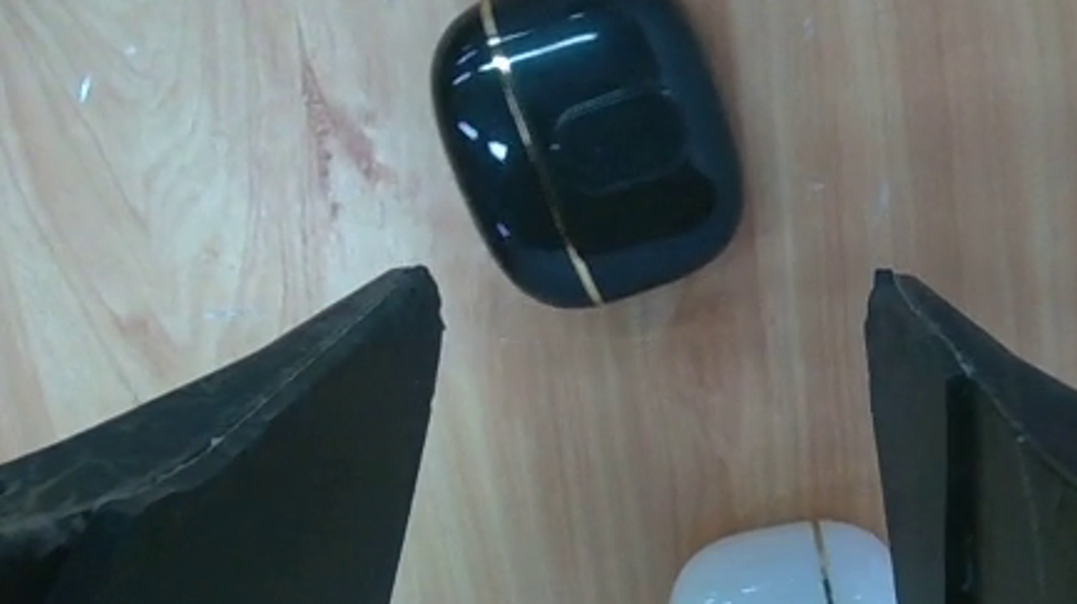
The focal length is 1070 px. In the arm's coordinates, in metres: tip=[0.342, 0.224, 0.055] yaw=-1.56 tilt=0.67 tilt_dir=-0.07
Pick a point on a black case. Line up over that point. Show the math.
Black case: pixel (590, 135)
Going straight down, the gripper lands at: (636, 263)
Gap right in the picture ≈ -0.006 m
Gap up in the picture ≈ 0.021 m
Picture right, in the arm's axes = (cos(yaw), sin(yaw)) = (cos(-1.56), sin(-1.56)) = (0.011, -1.000)
Picture up, in the arm's axes = (-sin(yaw), cos(yaw)) = (1.000, 0.011)
Move = gap right × picture right + gap up × picture up = -0.006 × (0.011, -1.000) + 0.021 × (1.000, 0.011) = (0.021, 0.006) m
New position = tip + move = (0.342, 0.224) + (0.021, 0.006) = (0.363, 0.230) m
Distance to move = √(0.021² + 0.006²) = 0.022 m
Already lined up (within 0.02 m)? 0.022 ≥ 0.02, so no
